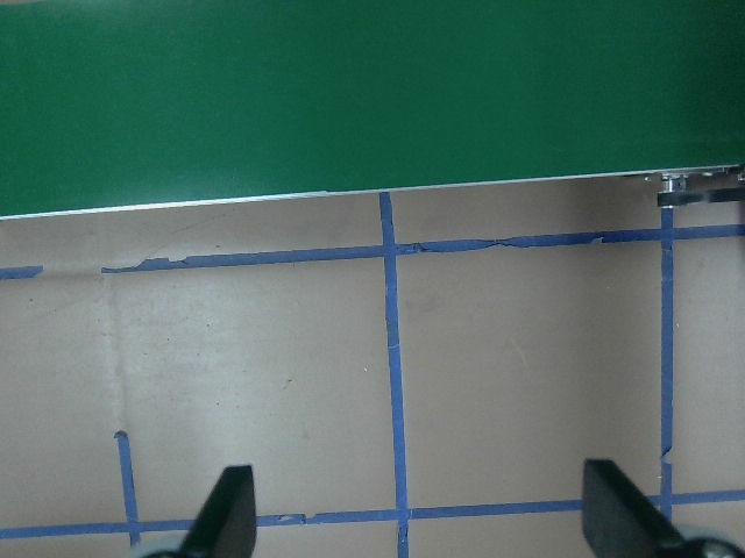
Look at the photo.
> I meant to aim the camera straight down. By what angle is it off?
~6°
